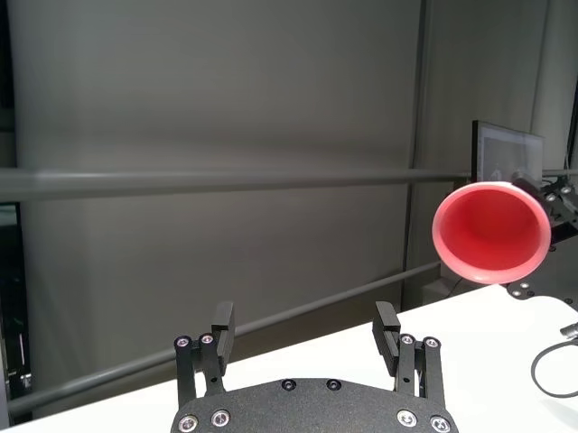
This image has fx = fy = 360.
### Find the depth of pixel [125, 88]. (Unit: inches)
roughly 29.6 inches

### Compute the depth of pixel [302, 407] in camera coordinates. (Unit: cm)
roughly 10.1 centimeters

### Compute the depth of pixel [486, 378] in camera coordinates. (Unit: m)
roughly 0.453 meters

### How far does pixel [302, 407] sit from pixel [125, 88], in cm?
roughly 80.8 centimeters

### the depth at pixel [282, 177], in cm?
roughly 77.8 centimeters

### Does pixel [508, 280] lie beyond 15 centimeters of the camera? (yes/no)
yes

